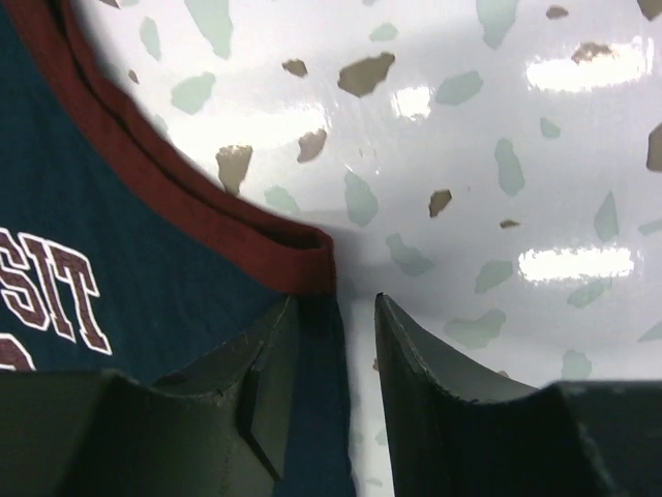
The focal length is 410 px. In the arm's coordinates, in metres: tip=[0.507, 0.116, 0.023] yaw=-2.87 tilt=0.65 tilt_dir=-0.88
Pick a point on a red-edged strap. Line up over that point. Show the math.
Red-edged strap: at (286, 254)
Where the gripper would land: (343, 294)
Offset right in the picture ≈ -0.020 m
Offset up in the picture ≈ 0.016 m
Picture right, in the arm's axes = (cos(yaw), sin(yaw)) = (cos(-2.87), sin(-2.87)) = (-0.963, -0.268)
Picture up, in the arm's axes = (-sin(yaw), cos(yaw)) = (0.268, -0.963)
Move = offset right × picture right + offset up × picture up = -0.020 × (-0.963, -0.268) + 0.016 × (0.268, -0.963) = (0.024, -0.010) m
Goal = tip + move = (0.507, 0.116) + (0.024, -0.010) = (0.531, 0.106) m
Length of the move = √(0.024² + (-0.010)²) = 0.026 m
Already lined up (within 0.02 m)? 0.026 ≥ 0.02, so no
